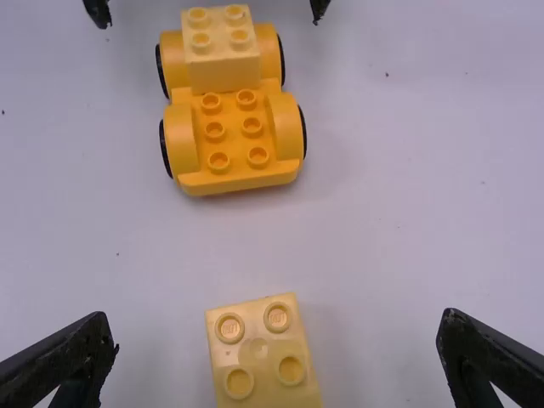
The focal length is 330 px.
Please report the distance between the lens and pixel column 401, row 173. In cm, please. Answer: Around 16.2 centimeters
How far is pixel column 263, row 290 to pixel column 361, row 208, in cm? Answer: Around 5.8 centimeters
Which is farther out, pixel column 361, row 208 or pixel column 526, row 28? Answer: Pixel column 526, row 28
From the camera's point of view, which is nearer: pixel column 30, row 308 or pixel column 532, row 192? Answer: Pixel column 30, row 308
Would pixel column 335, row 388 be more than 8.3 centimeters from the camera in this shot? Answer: Yes
